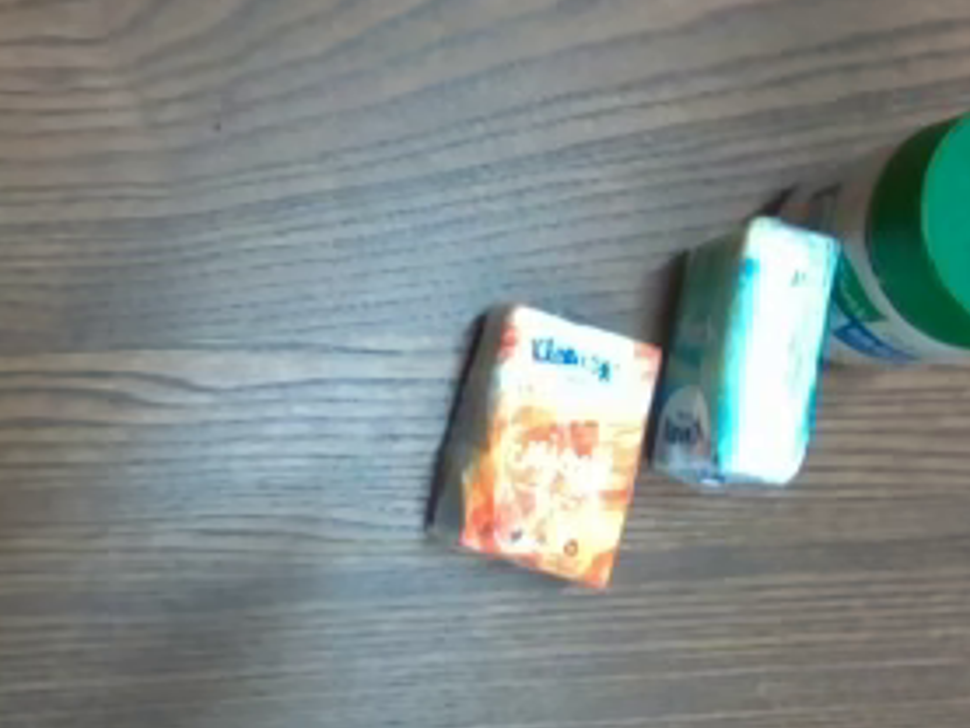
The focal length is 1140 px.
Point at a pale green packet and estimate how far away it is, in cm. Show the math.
Location: (733, 432)
Edge pixels: (723, 485), (766, 219)
Size in pixels = sqrt((766 - 723)^2 + (485 - 219)^2) = 269 px
Actual size ≈ 7.7 cm
Distance = focal length * actual size / size in pixels = 1140 * 7.7 / 269 = 32.6 cm
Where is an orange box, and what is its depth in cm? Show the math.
Location: (548, 435)
Edge pixels: (513, 560), (581, 328)
Size in pixels = sqrt((581 - 513)^2 + (560 - 328)^2) = 242 px
Actual size ≈ 7.2 cm
Distance = focal length * actual size / size in pixels = 1140 * 7.2 / 242 = 33.9 cm
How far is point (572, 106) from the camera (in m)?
0.374
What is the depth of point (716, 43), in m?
0.383
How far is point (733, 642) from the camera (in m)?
0.369
